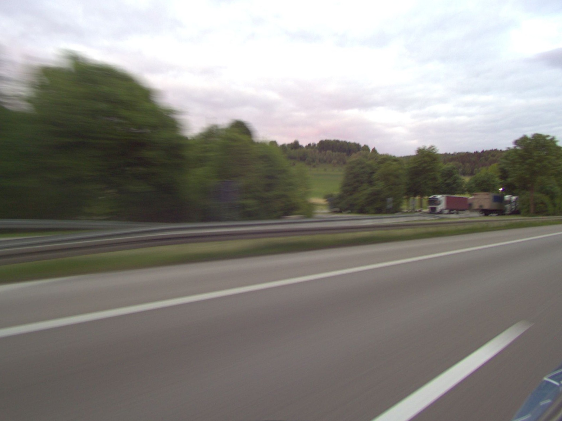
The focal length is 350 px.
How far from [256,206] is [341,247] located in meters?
25.0

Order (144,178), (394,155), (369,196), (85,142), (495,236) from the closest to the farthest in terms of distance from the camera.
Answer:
1. (495,236)
2. (85,142)
3. (144,178)
4. (369,196)
5. (394,155)

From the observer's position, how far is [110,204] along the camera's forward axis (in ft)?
77.3

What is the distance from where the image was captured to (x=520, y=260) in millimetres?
9939

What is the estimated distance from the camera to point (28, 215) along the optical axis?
19773mm

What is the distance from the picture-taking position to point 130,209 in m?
24.7

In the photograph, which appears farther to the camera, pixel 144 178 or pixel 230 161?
pixel 230 161

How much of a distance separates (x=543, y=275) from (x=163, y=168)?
75.6 feet

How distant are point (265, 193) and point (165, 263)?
1205 inches

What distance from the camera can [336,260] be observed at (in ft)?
32.0

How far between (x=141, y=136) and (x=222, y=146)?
12.3 meters

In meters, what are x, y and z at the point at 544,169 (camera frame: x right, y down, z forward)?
(37.24, -5.62, 49.87)

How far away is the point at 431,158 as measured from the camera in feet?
254

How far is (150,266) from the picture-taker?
8.35m

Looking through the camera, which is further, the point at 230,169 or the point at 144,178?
the point at 230,169

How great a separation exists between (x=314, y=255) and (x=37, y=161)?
61.9ft

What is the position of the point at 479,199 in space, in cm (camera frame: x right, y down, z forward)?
(3319, -172, 5888)

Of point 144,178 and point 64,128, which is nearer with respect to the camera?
point 64,128

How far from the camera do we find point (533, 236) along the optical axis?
61.5ft

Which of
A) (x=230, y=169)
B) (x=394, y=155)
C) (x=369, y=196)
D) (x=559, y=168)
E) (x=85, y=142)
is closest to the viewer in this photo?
(x=85, y=142)

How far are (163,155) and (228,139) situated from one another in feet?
36.6

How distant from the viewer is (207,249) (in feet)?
40.9

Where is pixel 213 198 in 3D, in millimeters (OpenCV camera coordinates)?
(-6635, -1180, 34267)
